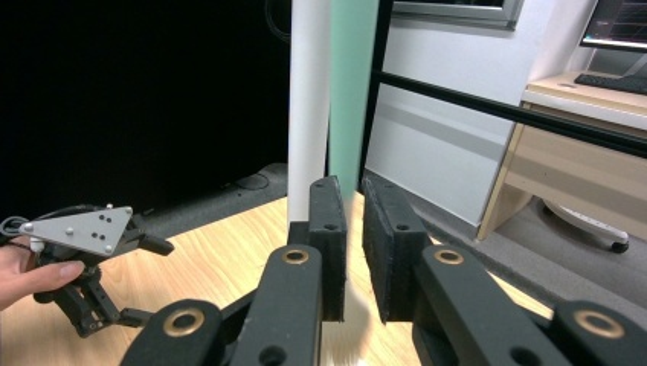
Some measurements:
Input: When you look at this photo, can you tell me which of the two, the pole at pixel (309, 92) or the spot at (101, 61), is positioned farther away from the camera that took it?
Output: The spot at (101, 61).
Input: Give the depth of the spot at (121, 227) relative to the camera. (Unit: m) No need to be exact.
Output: 0.33 m.
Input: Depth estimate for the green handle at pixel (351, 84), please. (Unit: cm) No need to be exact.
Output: 8 cm.
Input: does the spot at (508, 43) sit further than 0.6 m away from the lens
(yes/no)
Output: Yes.
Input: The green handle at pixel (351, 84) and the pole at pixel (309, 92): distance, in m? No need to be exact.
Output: 0.07 m.
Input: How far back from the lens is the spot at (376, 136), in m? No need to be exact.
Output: 1.85 m.
